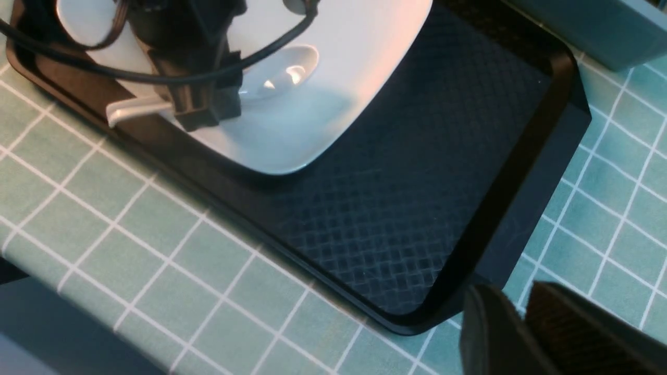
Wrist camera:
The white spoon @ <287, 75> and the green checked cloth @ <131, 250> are 6.9 inches apart.
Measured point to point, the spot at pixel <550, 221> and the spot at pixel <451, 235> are 3.6 inches apart.
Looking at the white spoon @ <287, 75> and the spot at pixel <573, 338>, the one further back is the white spoon @ <287, 75>.
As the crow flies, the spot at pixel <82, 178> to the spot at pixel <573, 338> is 13.8 inches.
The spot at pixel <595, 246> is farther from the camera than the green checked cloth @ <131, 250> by 2.3 inches.
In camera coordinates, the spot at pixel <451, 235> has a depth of 14.7 inches.
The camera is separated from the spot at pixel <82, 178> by 13.7 inches.
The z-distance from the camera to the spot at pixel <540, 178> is 14.5 inches.
